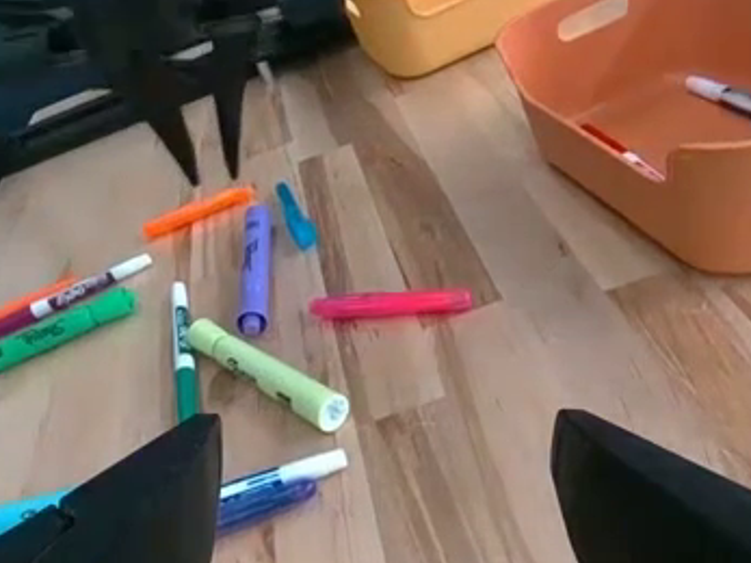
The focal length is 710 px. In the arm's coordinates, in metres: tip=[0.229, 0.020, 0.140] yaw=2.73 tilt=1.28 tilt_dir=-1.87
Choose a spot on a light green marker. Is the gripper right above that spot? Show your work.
Light green marker: at (319, 403)
Where the gripper would land: below the picture
Offset right in the picture ≈ -0.068 m
Offset up in the picture ≈ 0.156 m
Picture right, in the arm's axes = (cos(yaw), sin(yaw)) = (cos(2.73), sin(2.73)) = (-0.916, 0.400)
Picture up, in the arm's axes = (-sin(yaw), cos(yaw)) = (-0.400, -0.916)
Move = offset right × picture right + offset up × picture up = -0.068 × (-0.916, 0.400) + 0.156 × (-0.400, -0.916) = (0.000, -0.170) m
Goal = tip + move = (0.229, 0.020) + (0.000, -0.170) = (0.229, -0.150) m
Distance to move = √(0.000² + (-0.170)²) = 0.170 m
Lined up (within 0.02 m)? 0.170 ≥ 0.02, so no
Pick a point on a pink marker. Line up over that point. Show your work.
Pink marker: at (381, 304)
Where the gripper would land: below the picture
Offset right in the picture ≈ -0.036 m
Offset up in the picture ≈ 0.222 m
Picture right, in the arm's axes = (cos(yaw), sin(yaw)) = (cos(2.73), sin(2.73)) = (-0.916, 0.400)
Picture up, in the arm's axes = (-sin(yaw), cos(yaw)) = (-0.400, -0.916)
Move = offset right × picture right + offset up × picture up = -0.036 × (-0.916, 0.400) + 0.222 × (-0.400, -0.916) = (-0.056, -0.218) m
Goal = tip + move = (0.229, 0.020) + (-0.056, -0.218) = (0.173, -0.198) m
Distance to move = √((-0.056)² + (-0.218)²) = 0.225 m
Lined up before moving (within 0.02 m)? 0.225 ≥ 0.02, so no
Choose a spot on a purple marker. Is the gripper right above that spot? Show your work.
Purple marker: at (256, 219)
Where the gripper would land: below the picture
Offset right in the picture ≈ -0.113 m
Offset up in the picture ≈ 0.335 m
Picture right, in the arm's axes = (cos(yaw), sin(yaw)) = (cos(2.73), sin(2.73)) = (-0.916, 0.400)
Picture up, in the arm's axes = (-sin(yaw), cos(yaw)) = (-0.400, -0.916)
Move = offset right × picture right + offset up × picture up = -0.113 × (-0.916, 0.400) + 0.335 × (-0.400, -0.916) = (-0.030, -0.352) m
Goal = tip + move = (0.229, 0.020) + (-0.030, -0.352) = (0.199, -0.332) m
Distance to move = √((-0.030)² + (-0.352)²) = 0.353 m
Lined up (within 0.02 m)? 0.353 ≥ 0.02, so no
